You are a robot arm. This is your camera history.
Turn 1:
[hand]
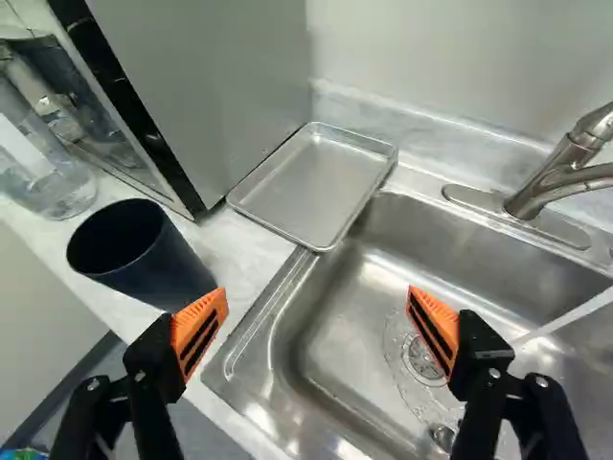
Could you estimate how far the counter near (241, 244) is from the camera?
0.412 m
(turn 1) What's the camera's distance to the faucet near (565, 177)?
0.315 m
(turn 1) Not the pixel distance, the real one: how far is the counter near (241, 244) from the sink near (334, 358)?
0.314 m
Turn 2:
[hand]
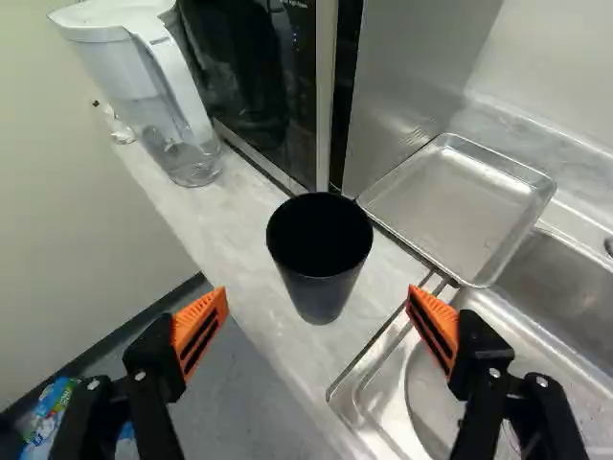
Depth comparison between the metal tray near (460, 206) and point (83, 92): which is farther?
Point (83, 92)
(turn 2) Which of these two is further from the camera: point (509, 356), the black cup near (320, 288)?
The black cup near (320, 288)
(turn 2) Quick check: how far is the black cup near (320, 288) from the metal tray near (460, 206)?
0.376 m
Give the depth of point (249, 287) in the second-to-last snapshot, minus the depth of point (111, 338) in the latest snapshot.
-0.713 m
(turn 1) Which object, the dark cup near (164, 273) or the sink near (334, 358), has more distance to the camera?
The sink
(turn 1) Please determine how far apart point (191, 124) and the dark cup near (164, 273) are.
0.208 m
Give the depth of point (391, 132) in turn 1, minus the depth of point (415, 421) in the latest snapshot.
0.241 m
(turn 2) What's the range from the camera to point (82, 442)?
0.078 m
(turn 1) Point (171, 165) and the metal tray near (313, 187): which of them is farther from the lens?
The metal tray near (313, 187)
